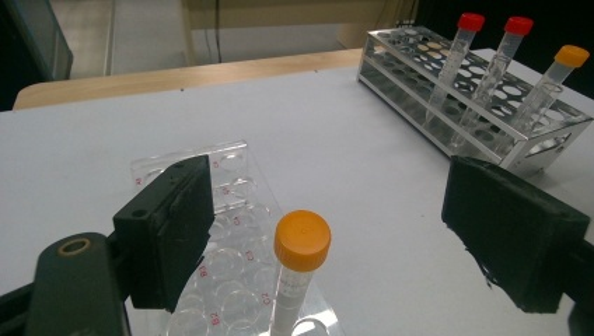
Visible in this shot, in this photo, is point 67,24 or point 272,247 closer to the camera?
point 272,247

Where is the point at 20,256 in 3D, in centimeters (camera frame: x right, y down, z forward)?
(-20.0, 6.4, 21.9)

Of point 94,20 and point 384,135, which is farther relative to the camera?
point 94,20

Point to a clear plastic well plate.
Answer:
(226,210)

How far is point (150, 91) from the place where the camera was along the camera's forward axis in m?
0.42

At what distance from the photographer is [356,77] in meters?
0.47

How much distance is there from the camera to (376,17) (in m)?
1.64

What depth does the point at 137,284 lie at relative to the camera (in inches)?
2.72

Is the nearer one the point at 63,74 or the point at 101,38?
the point at 63,74

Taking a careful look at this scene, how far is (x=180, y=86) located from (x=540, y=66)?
3.675 ft

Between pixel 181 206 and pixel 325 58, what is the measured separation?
52.4cm

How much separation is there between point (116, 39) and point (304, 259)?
251.0 centimetres

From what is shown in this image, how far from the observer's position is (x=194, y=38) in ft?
4.89

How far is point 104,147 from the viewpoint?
1.010 ft

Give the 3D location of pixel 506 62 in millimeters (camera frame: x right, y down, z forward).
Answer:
(210, -106, 302)

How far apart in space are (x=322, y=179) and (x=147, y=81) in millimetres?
312

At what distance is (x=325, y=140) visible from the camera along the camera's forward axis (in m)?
0.35

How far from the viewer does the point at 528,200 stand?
0.217 ft
